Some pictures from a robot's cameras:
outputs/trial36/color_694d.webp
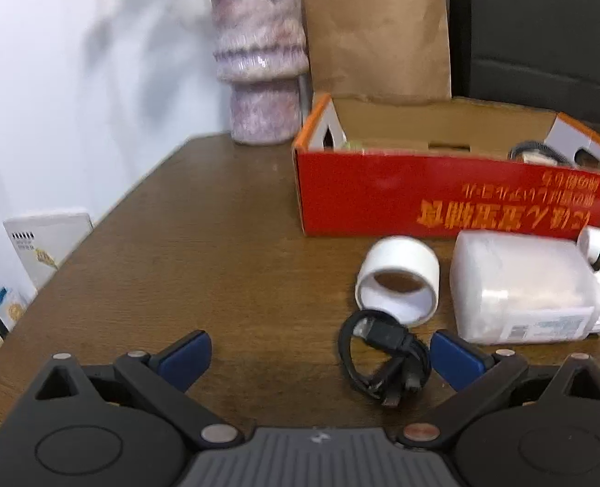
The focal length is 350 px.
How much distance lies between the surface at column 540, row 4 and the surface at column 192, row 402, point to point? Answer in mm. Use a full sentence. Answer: The real-world distance between the surface at column 540, row 4 and the surface at column 192, row 402 is approximately 553 millimetres.
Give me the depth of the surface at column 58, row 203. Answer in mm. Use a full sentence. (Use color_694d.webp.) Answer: From the lens, the surface at column 58, row 203 is about 725 millimetres away.
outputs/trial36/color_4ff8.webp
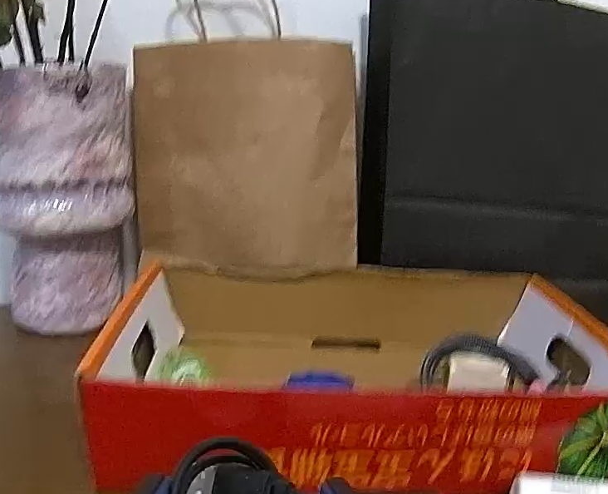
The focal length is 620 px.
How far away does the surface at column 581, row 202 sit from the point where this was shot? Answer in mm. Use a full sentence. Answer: The distance between the camera and the surface at column 581, row 202 comes out to 545 millimetres.
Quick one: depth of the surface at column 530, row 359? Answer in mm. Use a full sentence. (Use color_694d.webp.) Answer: The surface at column 530, row 359 appears at a camera distance of 150 millimetres.
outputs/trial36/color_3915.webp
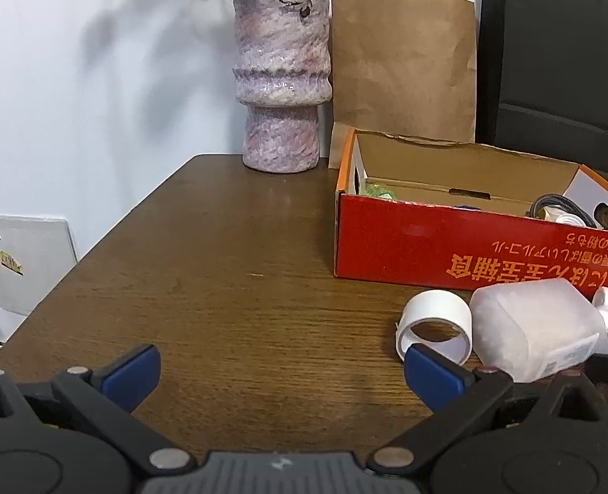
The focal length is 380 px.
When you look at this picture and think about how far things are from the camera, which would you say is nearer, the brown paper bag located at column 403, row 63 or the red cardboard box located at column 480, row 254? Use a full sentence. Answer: Of the brown paper bag located at column 403, row 63 and the red cardboard box located at column 480, row 254, the camera is closer to the red cardboard box.
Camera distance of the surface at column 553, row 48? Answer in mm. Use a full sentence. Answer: The range from the camera to the surface at column 553, row 48 is 378 millimetres.
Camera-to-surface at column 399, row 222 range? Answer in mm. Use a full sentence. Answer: Relative to the camera, the surface at column 399, row 222 sits at a depth of 265 millimetres.
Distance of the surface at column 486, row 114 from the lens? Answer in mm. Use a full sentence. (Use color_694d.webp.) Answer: The camera sees the surface at column 486, row 114 at a depth of 384 millimetres.
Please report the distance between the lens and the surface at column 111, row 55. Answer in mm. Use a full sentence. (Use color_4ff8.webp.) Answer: In camera coordinates, the surface at column 111, row 55 has a depth of 588 millimetres.
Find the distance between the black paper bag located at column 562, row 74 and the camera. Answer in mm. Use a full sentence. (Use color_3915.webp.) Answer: The black paper bag located at column 562, row 74 is at a depth of 392 millimetres.
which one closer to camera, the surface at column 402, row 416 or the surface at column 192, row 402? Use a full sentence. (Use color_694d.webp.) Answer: The nearer to the camera, of the surface at column 402, row 416 and the surface at column 192, row 402, is the surface at column 192, row 402.
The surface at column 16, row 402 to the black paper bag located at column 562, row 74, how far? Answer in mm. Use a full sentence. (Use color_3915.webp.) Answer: The direct distance between the surface at column 16, row 402 and the black paper bag located at column 562, row 74 works out to 595 millimetres.
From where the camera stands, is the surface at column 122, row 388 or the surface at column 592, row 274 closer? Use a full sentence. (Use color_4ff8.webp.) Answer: Looking at the surface at column 122, row 388 and the surface at column 592, row 274, the camera sits closer to the surface at column 122, row 388.
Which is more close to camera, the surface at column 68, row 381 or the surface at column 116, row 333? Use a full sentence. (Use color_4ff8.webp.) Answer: In the depth comparison of the surface at column 68, row 381 and the surface at column 116, row 333, the closer one is the surface at column 116, row 333.
